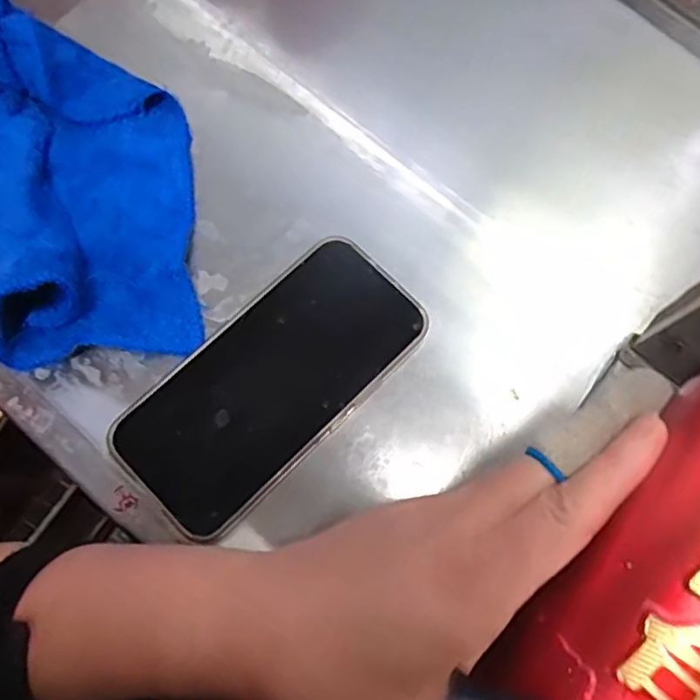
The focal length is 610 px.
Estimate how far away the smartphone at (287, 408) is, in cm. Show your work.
Edge pixels: (152, 494), (391, 278)
Actual size across the view ≈ 15.9 cm
Apparent size = √((391 − 152)² + (494 − 278)²) = 322 px
Depth = focal length × actual size / apparent size = 610 × 15.9 / 322 = 30.1 cm
